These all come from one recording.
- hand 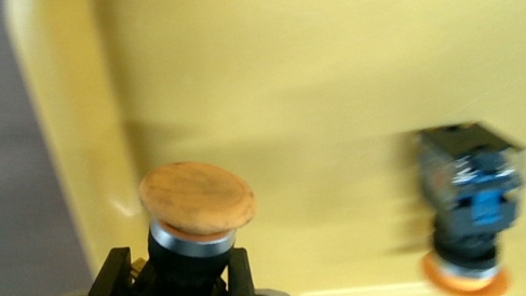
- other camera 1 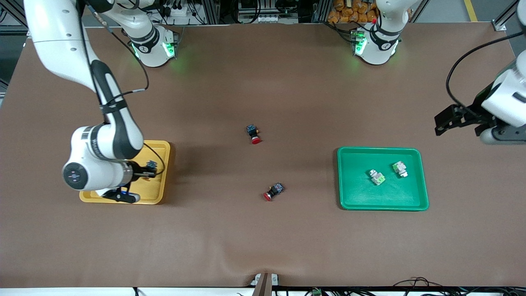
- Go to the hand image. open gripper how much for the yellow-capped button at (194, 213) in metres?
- 0.037 meters
